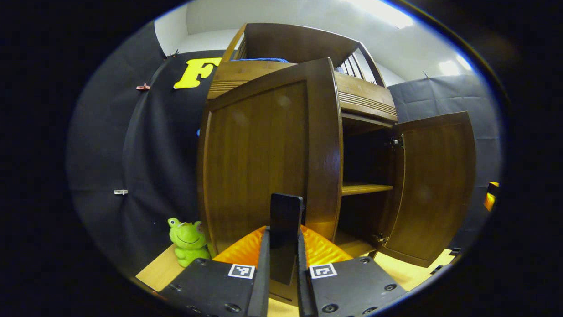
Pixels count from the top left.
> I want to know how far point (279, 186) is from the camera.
About 17.5 cm.
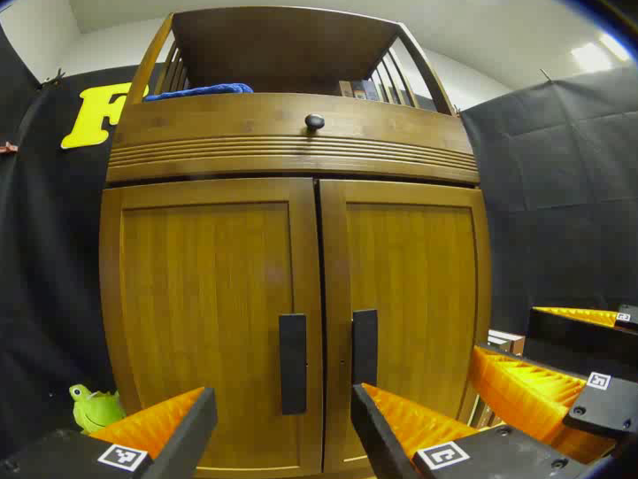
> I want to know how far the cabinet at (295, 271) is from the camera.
About 33.4 cm.
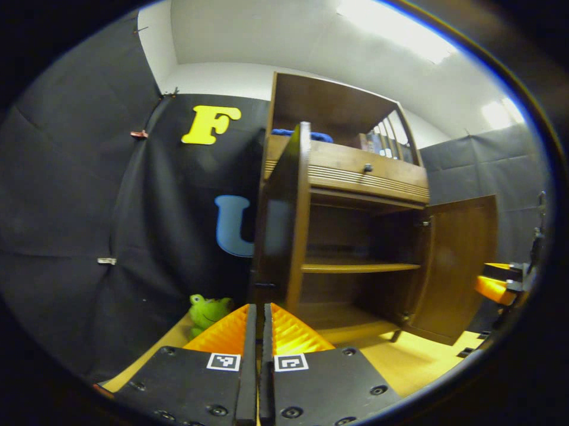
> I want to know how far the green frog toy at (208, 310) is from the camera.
About 45.6 cm.
